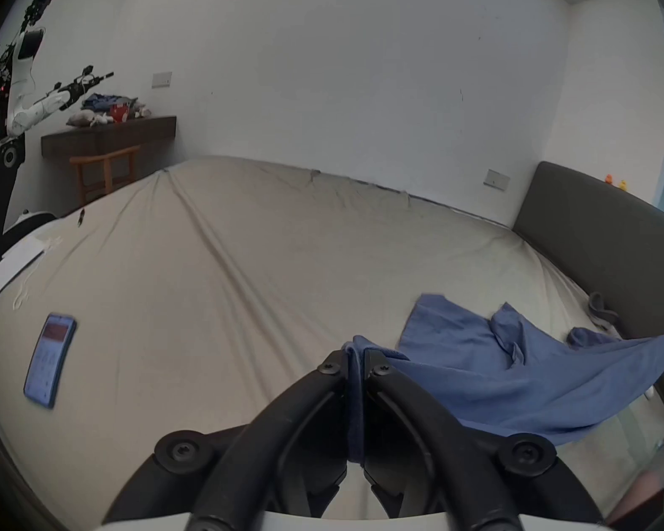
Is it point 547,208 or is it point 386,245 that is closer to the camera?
point 386,245

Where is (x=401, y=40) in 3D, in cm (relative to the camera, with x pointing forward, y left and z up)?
(81.9, -32.1, 113.9)

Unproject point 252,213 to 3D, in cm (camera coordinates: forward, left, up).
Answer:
(67.8, 23.6, 15.0)

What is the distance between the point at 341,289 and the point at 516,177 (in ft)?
4.59

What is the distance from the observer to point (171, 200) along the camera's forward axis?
0.66 metres

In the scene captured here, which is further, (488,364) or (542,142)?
(542,142)

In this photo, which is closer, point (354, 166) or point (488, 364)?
point (488, 364)

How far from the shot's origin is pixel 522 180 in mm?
1106

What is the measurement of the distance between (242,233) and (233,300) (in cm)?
24.2

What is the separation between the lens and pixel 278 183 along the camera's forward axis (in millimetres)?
958

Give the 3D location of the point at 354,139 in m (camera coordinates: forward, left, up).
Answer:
(1.142, -0.106, 0.661)

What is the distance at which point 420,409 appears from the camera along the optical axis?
0.202 ft

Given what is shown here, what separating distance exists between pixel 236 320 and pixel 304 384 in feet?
1.02

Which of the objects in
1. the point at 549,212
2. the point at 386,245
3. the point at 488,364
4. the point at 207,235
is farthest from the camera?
the point at 549,212

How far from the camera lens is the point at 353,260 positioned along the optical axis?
569mm

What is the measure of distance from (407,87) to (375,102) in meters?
0.19

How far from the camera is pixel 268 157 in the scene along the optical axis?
1229mm

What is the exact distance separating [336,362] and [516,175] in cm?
161.4

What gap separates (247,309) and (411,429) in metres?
0.36

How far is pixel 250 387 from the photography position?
27.1cm

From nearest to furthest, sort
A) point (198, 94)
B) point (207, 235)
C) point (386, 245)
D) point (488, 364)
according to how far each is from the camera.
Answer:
point (488, 364), point (207, 235), point (386, 245), point (198, 94)

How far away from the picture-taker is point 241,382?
27.5 centimetres

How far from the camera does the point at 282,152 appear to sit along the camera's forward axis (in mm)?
1210
